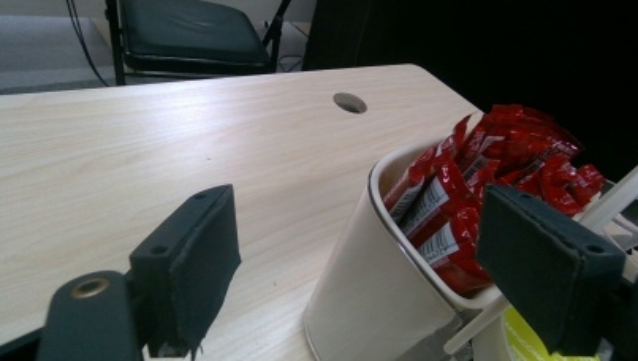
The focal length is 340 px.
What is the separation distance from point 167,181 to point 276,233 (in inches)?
4.05

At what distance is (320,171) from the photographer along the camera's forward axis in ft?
1.169

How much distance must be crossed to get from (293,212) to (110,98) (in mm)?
219

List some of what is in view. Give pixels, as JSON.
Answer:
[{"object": "red sachets", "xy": [496, 173]}]

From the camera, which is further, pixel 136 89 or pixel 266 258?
pixel 136 89

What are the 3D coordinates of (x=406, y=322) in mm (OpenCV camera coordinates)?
(36, 58, 140)

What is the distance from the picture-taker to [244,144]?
35.2 centimetres

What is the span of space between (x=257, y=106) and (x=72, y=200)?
212mm

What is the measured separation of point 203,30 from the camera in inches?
39.49

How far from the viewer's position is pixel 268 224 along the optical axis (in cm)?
29.0

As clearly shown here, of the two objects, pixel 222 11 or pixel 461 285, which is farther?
pixel 222 11

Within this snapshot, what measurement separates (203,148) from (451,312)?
0.277m

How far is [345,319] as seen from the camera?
0.179 m

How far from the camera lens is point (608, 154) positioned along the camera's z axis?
744mm

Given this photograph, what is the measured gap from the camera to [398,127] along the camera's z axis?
464mm

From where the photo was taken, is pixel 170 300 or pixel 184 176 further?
pixel 184 176

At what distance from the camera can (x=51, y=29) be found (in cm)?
141.2

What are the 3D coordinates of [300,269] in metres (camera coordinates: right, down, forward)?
(-0.015, 0.070, 0.267)
